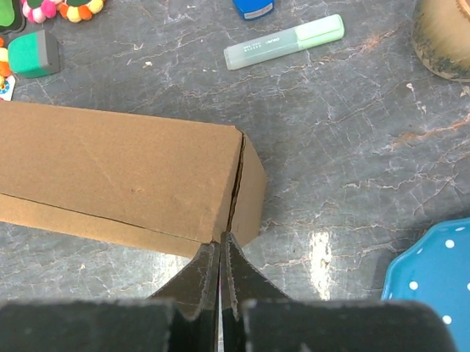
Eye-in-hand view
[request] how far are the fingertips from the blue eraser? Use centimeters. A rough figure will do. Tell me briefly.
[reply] Distance is 27 centimeters.
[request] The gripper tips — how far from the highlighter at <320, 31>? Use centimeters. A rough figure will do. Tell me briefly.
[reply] It's 26 centimeters.
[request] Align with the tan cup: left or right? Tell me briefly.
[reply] Right, as far as I can tell.
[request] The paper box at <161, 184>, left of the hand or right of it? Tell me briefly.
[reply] left
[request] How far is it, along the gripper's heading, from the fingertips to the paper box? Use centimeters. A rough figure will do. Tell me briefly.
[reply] The paper box is 2 centimeters ahead.
